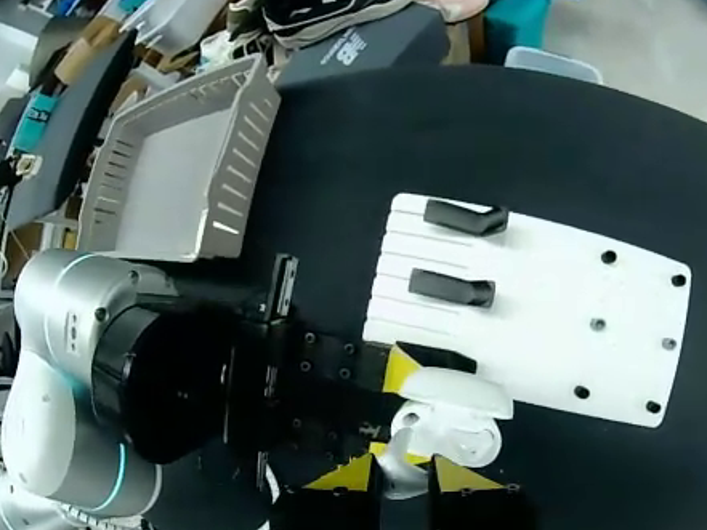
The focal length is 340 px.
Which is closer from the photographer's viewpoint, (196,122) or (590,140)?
(590,140)

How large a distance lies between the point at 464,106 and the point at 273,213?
231 millimetres

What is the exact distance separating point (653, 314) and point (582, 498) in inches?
7.48

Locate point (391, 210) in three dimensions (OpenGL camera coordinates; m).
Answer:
(0.035, 0.051, -0.312)

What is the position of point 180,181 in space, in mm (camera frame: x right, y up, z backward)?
(-254, 131, -442)

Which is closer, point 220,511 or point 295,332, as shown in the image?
point 295,332

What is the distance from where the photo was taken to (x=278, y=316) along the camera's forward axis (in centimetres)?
17.1

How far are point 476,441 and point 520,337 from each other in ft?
0.509

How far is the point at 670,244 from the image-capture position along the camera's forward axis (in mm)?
217

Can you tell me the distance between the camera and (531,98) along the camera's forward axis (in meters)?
0.289

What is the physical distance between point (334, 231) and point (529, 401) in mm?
241

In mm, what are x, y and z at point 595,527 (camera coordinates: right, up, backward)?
(234, -252, -191)

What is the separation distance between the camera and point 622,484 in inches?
7.56

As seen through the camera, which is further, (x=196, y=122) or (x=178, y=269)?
(x=196, y=122)

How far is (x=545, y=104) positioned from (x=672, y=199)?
0.533ft

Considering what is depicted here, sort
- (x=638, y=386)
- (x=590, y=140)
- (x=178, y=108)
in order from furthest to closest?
(x=178, y=108) → (x=590, y=140) → (x=638, y=386)

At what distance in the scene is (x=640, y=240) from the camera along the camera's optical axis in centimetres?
23.0

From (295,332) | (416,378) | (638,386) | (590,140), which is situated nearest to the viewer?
(416,378)

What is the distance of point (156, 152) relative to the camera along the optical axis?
48.4 cm

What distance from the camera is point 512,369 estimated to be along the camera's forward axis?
0.818ft

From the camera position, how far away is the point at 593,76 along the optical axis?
0.748 metres

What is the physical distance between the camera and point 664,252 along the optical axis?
0.219 meters

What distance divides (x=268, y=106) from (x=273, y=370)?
1.089ft
